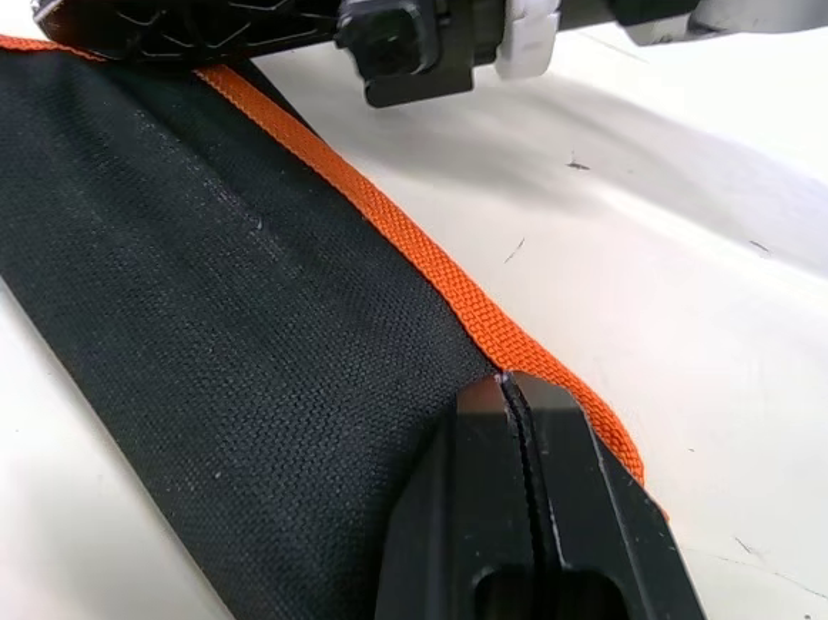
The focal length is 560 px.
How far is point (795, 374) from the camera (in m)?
0.131
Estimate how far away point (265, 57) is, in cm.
16.4
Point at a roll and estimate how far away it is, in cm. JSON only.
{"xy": [215, 311], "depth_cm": 9.7}
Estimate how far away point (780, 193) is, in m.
0.180
